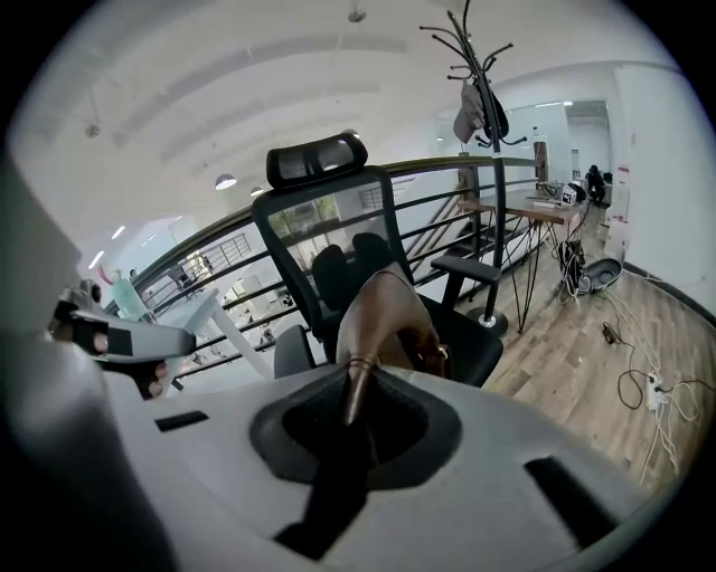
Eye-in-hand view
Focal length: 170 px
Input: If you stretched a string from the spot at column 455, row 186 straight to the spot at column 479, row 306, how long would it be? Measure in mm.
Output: Around 2557 millimetres.
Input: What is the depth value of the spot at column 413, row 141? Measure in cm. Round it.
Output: Around 320 centimetres.
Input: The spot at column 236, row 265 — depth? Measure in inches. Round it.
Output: Around 29 inches.
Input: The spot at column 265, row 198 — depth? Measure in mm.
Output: Around 483 millimetres.
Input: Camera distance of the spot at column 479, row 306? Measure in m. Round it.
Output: Around 1.11 metres.
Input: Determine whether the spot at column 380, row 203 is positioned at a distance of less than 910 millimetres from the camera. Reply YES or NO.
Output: YES.
